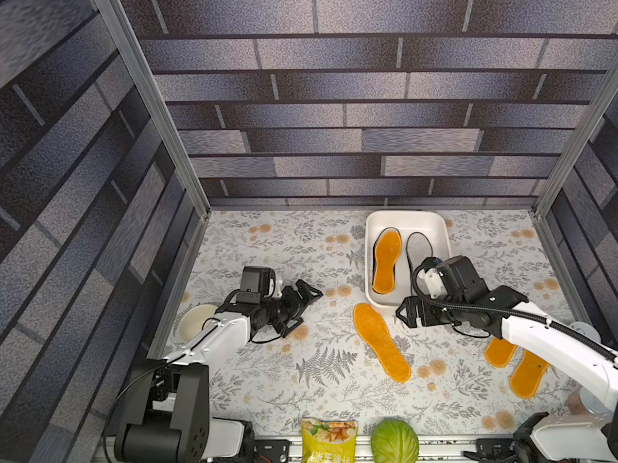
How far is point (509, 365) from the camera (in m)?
0.889
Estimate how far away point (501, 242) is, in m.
1.147
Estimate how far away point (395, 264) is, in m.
1.065
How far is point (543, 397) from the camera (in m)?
0.838
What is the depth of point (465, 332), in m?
0.946
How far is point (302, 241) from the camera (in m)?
1.146
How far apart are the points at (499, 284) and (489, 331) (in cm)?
48.6
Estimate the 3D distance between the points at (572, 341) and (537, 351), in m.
0.056
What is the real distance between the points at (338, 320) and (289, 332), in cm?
16.6
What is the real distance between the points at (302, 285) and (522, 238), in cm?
75.9
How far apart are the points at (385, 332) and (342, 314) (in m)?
0.129
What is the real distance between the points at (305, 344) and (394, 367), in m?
0.237
